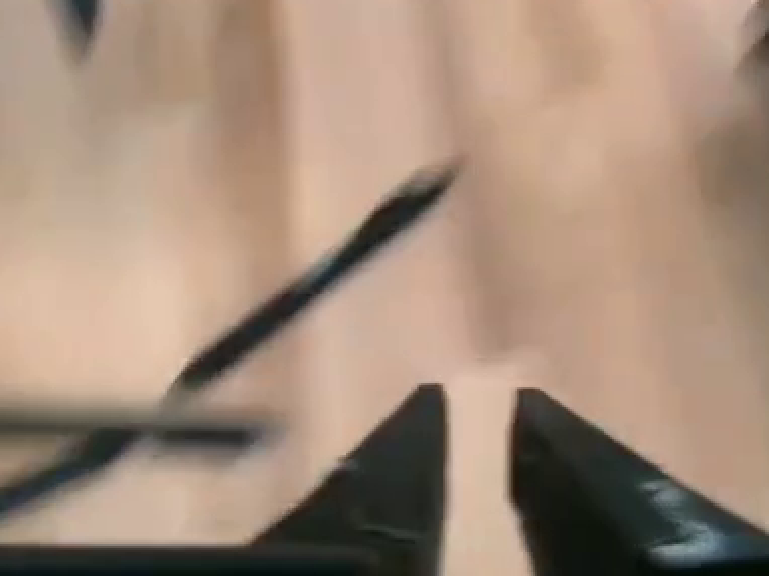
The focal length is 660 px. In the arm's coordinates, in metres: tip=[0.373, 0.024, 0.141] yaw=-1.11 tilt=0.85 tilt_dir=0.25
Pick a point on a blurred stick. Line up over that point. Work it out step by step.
Blurred stick: pixel (313, 303)
Going straight down, the gripper lands at: (359, 531)
Error right in the picture ≈ -0.023 m
Error up in the picture ≈ 0.085 m
Picture right, in the arm's axes = (cos(yaw), sin(yaw)) = (cos(-1.11), sin(-1.11)) = (0.445, -0.896)
Picture up, in the arm's axes = (-sin(yaw), cos(yaw)) = (0.896, 0.445)
Move = error right · picture right + error up · picture up = -0.023 · (0.445, -0.896) + 0.085 · (0.896, 0.445) = (0.066, 0.058) m
Target = tip + move = (0.373, 0.024) + (0.066, 0.058) = (0.439, 0.082) m
Length of the move = √(0.066² + 0.058²) = 0.088 m
Already lined up (within 0.02 m)? 0.088 ≥ 0.02, so no
